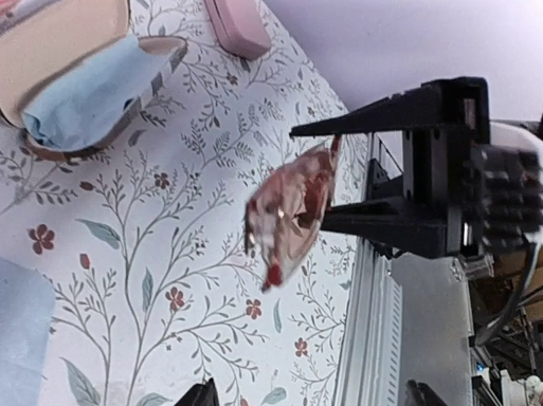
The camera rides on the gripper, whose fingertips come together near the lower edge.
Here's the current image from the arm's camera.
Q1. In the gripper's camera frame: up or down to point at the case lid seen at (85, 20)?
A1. up

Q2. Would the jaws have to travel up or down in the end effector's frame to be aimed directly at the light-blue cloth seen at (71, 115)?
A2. up

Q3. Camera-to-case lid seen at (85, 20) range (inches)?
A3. 8.0

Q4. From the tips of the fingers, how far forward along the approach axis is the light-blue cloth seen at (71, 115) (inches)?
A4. 5.2

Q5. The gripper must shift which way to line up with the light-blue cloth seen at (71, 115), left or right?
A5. left

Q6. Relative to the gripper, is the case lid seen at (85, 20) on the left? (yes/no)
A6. Yes.

